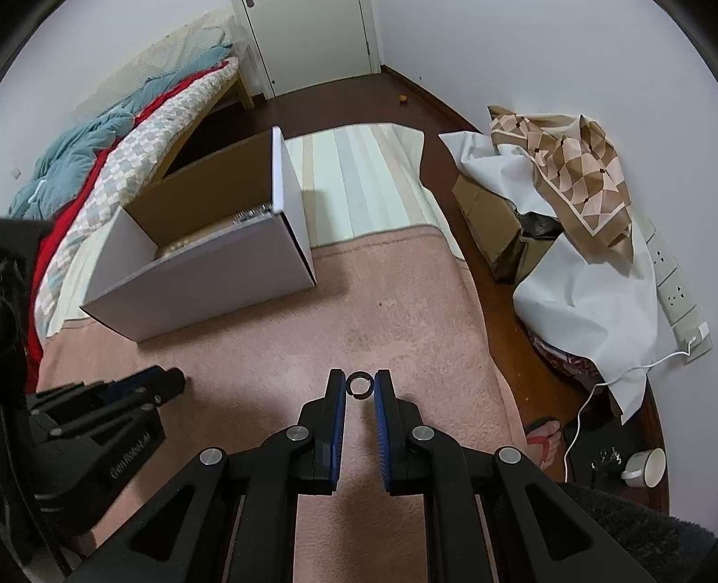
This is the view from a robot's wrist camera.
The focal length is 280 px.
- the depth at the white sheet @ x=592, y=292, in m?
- About 0.425 meters from the camera.
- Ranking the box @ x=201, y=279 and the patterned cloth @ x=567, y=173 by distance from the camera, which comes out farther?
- Probably the patterned cloth.
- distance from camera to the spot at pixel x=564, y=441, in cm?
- It's 42.6 centimeters away.
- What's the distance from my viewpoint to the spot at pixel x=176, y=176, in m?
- Roughly 0.202 meters from the viewpoint.
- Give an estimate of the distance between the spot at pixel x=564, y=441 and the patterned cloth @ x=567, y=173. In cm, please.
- I'd say 58.6 centimeters.
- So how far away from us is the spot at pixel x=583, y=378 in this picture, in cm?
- Somewhere near 41.0 centimeters.
